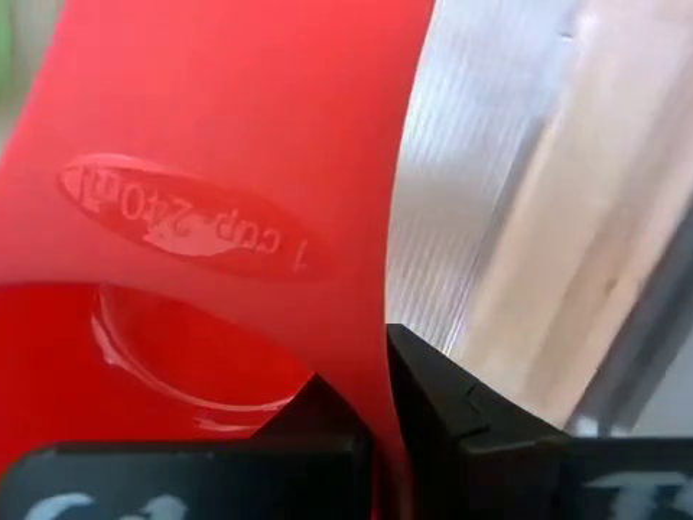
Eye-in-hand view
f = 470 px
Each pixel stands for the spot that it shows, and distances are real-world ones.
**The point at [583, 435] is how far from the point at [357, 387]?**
approx 6.0 inches

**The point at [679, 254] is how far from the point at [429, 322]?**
approx 3.5 inches

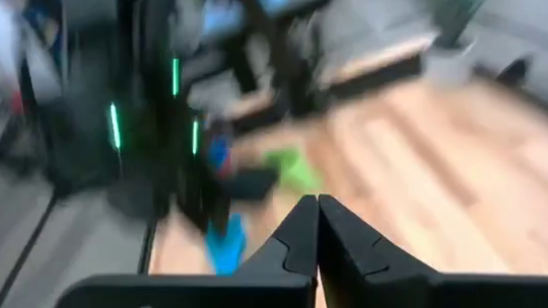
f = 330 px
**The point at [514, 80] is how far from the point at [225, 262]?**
approx 24.8 inches

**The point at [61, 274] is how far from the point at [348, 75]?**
approx 75.6 inches

